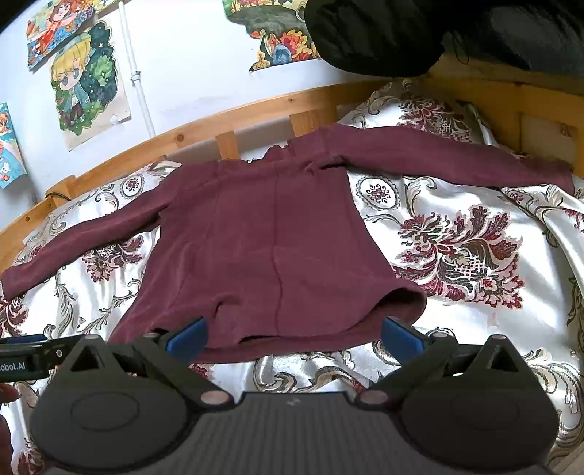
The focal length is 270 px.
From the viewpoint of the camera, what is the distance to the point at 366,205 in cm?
40.8

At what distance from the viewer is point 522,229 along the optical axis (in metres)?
0.213

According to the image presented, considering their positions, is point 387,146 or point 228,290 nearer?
point 228,290

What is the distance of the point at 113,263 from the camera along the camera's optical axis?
0.418 meters

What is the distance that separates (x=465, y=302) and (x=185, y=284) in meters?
0.330

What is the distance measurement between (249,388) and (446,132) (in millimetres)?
512

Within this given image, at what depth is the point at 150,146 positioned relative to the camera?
589 mm

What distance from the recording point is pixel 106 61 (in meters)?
0.478

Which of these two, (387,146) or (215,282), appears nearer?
(215,282)

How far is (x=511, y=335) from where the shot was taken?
0.169 meters

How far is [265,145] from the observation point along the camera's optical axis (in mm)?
661

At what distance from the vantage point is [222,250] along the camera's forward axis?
0.391m

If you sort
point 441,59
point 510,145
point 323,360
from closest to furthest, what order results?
point 323,360 → point 510,145 → point 441,59

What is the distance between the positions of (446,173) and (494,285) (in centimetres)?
20.5

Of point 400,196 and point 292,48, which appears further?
point 292,48

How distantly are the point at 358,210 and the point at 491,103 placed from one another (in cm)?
38.2

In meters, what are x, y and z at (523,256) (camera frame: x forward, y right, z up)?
(0.203, 0.231, -0.002)

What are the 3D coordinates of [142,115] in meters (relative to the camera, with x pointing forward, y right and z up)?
(0.597, -0.430, 0.387)

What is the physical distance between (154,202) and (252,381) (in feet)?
1.494

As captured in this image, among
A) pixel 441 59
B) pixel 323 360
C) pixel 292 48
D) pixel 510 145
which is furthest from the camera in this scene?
pixel 292 48

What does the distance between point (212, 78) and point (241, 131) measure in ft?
0.602

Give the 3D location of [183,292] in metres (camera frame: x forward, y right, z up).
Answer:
(0.325, -0.145, -0.049)

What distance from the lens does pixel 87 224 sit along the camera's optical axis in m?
0.439
